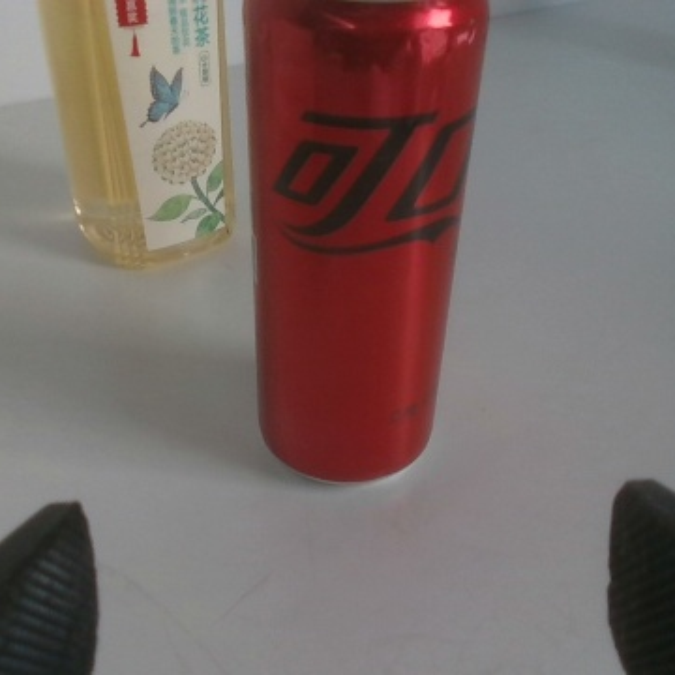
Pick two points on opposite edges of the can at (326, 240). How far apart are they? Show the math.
Physical size ~ 5.2 cm
Edge pixels: (255, 240), (454, 240)
Size in the image = 454 - 255 = 199 px
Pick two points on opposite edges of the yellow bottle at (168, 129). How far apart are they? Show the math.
Physical size ~ 6.5 cm
Edge pixels: (63, 135), (229, 127)
Size in the image = sqrt((229 - 63)**2 + (135 - 127)**2) = 166 px
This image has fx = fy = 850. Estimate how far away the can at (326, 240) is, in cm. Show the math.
Depth = focal length * physical size / size in the image = 850 * 5.2 / 199 = 22.2 cm
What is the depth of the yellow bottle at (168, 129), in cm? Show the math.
Depth = focal length * physical size / size in the image = 850 * 6.5 / 166 = 33.3 cm
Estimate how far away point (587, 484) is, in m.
0.266
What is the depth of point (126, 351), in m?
0.314
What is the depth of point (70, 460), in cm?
26.7
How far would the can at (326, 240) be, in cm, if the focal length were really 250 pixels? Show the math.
Depth = focal length * physical size / size in the image = 250 * 5.2 / 199 = 6.5 cm
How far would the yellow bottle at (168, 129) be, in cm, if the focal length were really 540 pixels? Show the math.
Depth = focal length * physical size / size in the image = 540 * 6.5 / 166 = 21.1 cm
